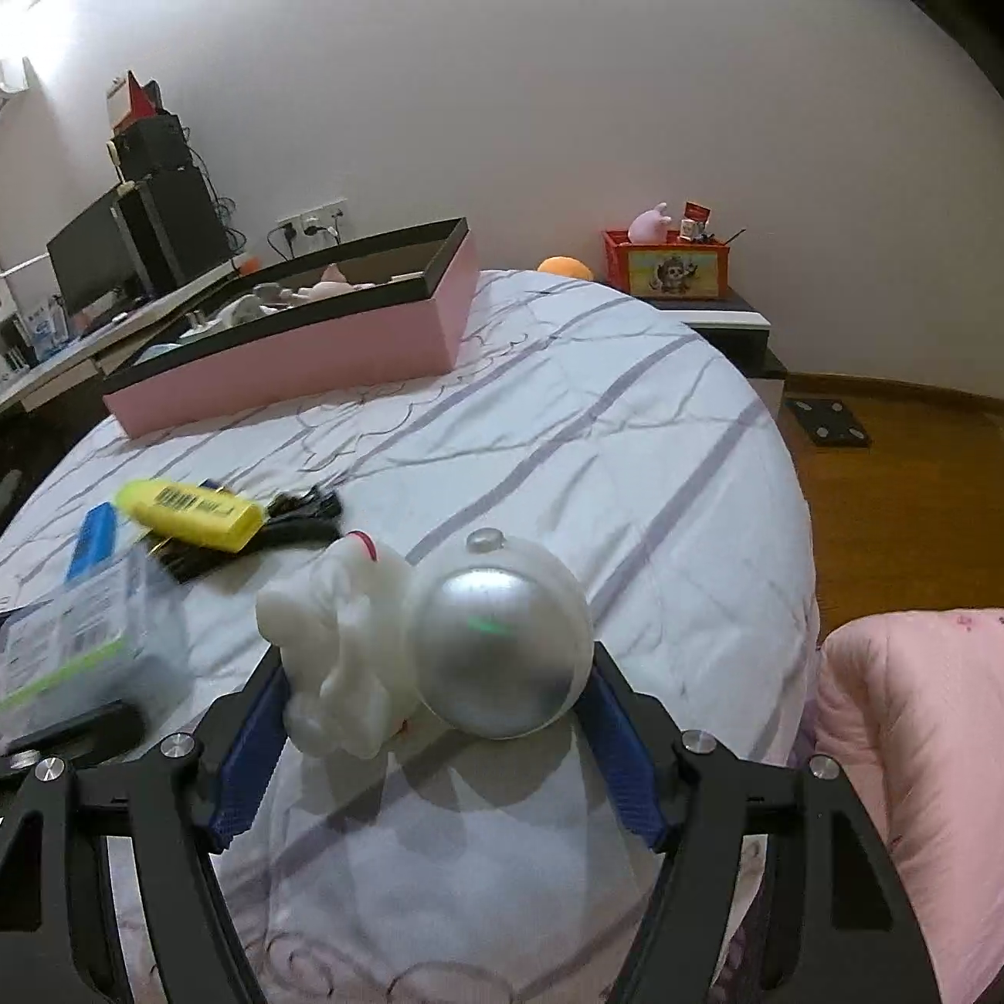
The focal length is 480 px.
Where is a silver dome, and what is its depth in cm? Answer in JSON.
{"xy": [498, 649], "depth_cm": 9.0}
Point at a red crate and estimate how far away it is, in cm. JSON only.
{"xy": [668, 267], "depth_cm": 96.3}
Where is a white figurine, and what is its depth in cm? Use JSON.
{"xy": [344, 665], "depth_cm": 9.3}
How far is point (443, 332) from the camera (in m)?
0.25
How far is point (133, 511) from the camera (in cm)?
18.8
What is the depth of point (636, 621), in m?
0.12
